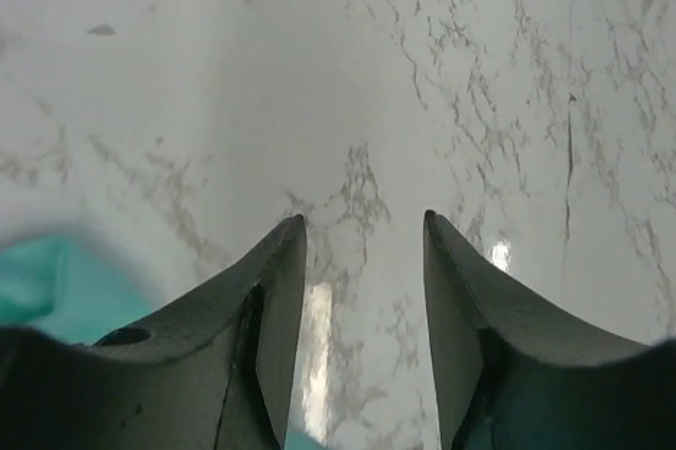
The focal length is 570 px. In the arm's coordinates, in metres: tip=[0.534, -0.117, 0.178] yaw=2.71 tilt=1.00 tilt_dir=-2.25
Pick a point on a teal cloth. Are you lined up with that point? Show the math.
Teal cloth: at (46, 283)
Spot straight below the gripper: (254, 214)
Error right in the picture ≈ -0.098 m
Error up in the picture ≈ -0.030 m
Picture right, in the arm's axes = (cos(yaw), sin(yaw)) = (cos(2.71), sin(2.71)) = (-0.908, 0.418)
Picture up, in the arm's axes = (-sin(yaw), cos(yaw)) = (-0.418, -0.908)
Move = error right * picture right + error up * picture up = -0.098 * (-0.908, 0.418) + (-0.030) * (-0.418, -0.908) = (0.102, -0.014) m
Goal = tip + move = (0.534, -0.117) + (0.102, -0.014) = (0.636, -0.131) m
Length of the move = sqrt(0.102^2 + (-0.014)^2) = 0.103 m
Lined up (within 0.02 m)? 0.103 >= 0.02, so no
